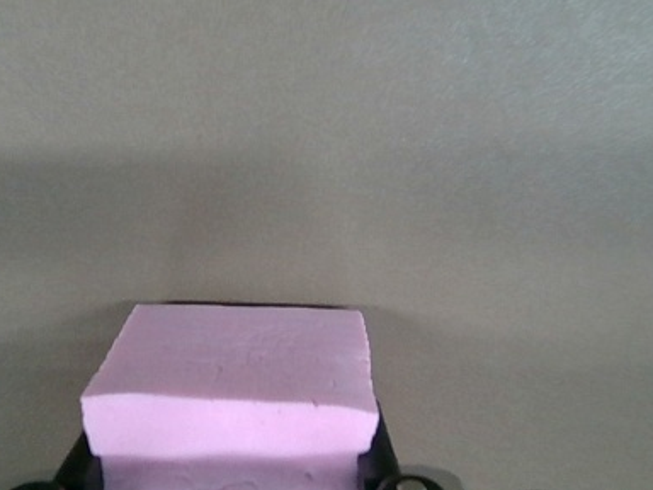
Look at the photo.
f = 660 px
Distance from point (502, 422) to the pale pink block seen at (237, 376)? (Unit: centimeters) Answer in JSON. -> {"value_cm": 10.4}
Tell me the distance between the camera and the pale pink block seen at (237, 376). (Unit: centimeters) Answer in JSON. -> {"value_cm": 13.5}
Need depth of point (133, 290) from the camera. (Unit: centimeters) Answer in JSON. -> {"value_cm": 18.9}
What's the straight distance from point (351, 92) over to point (119, 322)? (Unit: centimeters) Answer in JSON. -> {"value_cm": 9.4}
Give the depth of point (119, 322) relative to the camera. (Unit: centimeters) Answer in JSON. -> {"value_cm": 19.0}
